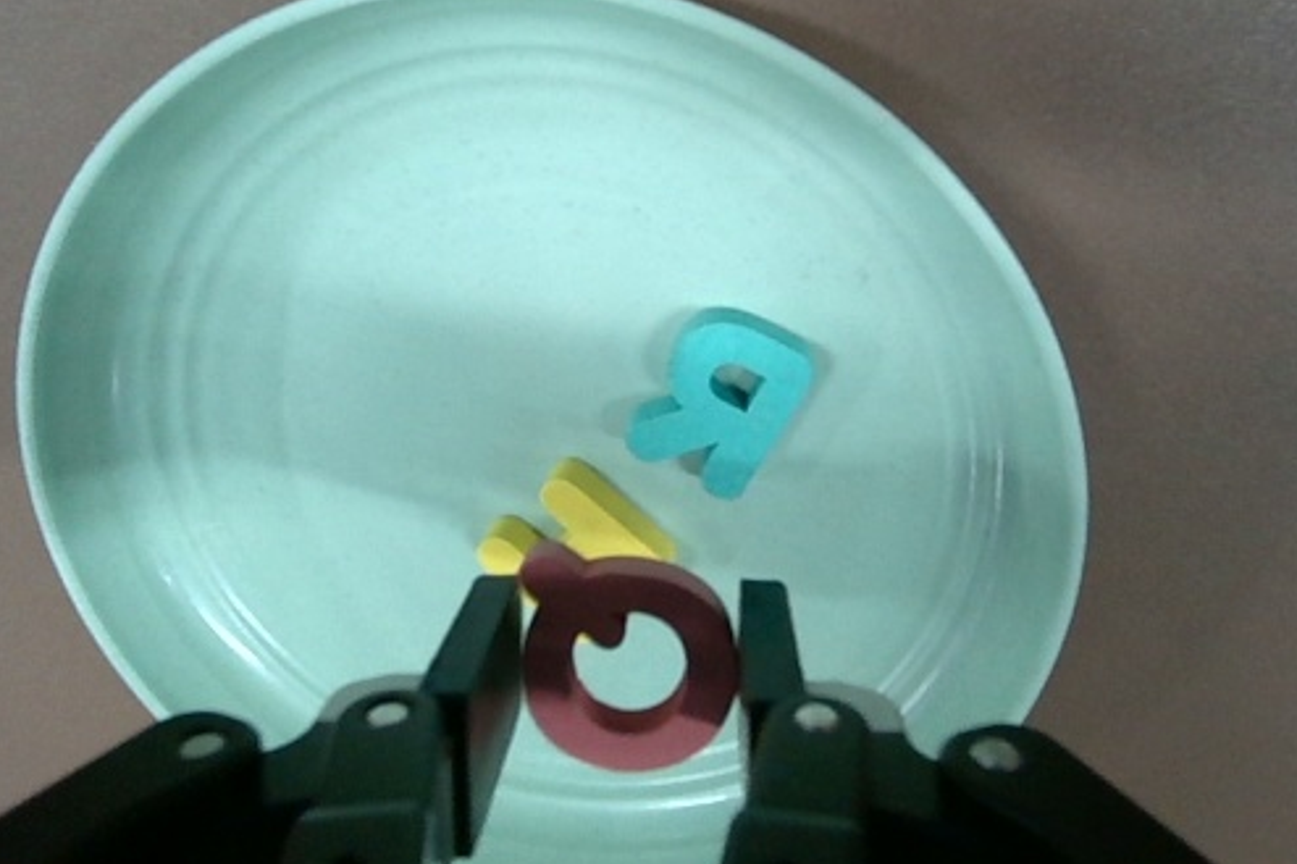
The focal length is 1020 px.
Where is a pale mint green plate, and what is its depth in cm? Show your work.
Pixel: (382, 263)
Endpoints: (22, 354), (1062, 362)
Apparent size = √((1062 - 22)² + (362 - 354)²) = 1040 px
Actual size ≈ 18.5 cm
Depth = focal length · actual size / apparent size = 1020 · 18.5 / 1040 = 18.1 cm
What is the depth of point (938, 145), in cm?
18.3
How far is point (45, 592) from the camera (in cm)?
24.3
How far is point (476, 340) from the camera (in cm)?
20.3
